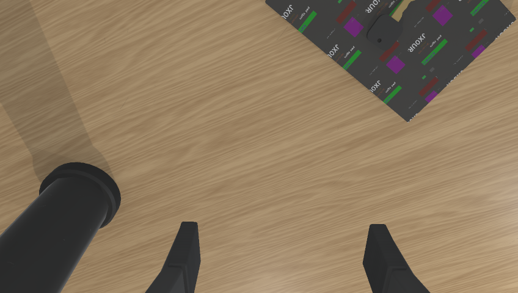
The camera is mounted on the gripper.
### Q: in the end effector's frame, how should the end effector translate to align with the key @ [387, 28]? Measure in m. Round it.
0.11 to the right, 0.06 up

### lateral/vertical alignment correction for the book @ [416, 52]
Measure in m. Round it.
0.14 to the right, 0.03 up

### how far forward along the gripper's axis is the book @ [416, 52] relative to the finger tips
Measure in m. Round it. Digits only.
0.23

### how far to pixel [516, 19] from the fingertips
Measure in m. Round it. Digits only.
0.35

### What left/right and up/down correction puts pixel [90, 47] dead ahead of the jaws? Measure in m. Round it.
0.18 to the left, 0.04 up

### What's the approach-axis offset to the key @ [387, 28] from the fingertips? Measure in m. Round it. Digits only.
0.23

